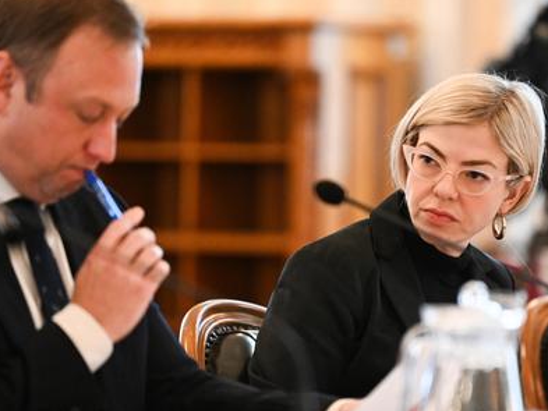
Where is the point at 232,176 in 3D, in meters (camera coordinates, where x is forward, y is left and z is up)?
(12.35, 0.17, 0.12)

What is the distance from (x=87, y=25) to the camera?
11.4 feet

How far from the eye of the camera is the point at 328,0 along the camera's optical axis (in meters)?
12.2

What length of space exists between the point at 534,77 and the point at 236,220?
11.5 ft

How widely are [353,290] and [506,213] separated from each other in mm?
448

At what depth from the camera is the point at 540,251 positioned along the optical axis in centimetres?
920

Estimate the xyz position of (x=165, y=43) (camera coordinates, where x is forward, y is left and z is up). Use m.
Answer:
(11.89, 0.42, 0.62)

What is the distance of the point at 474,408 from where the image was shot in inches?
106

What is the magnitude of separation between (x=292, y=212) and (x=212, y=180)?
686 millimetres

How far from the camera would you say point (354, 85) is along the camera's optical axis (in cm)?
1199

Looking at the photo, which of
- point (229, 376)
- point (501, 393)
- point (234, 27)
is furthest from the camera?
point (234, 27)

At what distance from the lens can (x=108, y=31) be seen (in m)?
3.50

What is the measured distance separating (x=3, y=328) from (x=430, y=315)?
0.98 meters

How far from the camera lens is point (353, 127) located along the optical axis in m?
12.1

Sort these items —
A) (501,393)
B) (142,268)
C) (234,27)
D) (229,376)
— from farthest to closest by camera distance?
(234,27) > (229,376) > (142,268) > (501,393)

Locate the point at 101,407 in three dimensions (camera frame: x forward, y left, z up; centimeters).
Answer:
(363, 20, -24)

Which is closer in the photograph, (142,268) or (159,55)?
(142,268)

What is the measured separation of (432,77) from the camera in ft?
39.4

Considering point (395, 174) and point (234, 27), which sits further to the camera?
point (234, 27)

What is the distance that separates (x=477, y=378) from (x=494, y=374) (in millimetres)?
15

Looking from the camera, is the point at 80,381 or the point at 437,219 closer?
the point at 80,381

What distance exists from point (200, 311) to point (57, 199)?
993 mm

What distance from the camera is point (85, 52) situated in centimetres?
348
